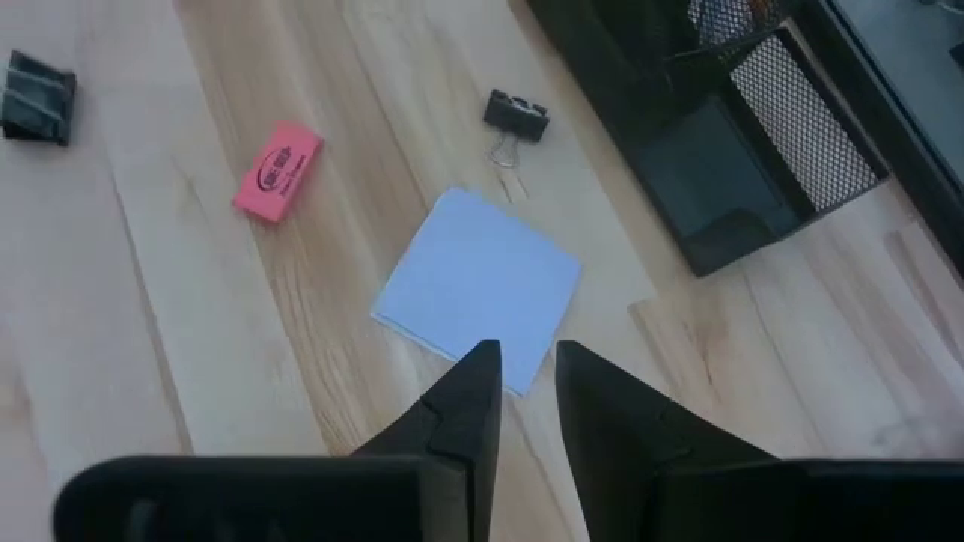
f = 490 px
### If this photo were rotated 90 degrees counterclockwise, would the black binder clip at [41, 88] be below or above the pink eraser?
below

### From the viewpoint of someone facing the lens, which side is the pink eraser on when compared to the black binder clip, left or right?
left

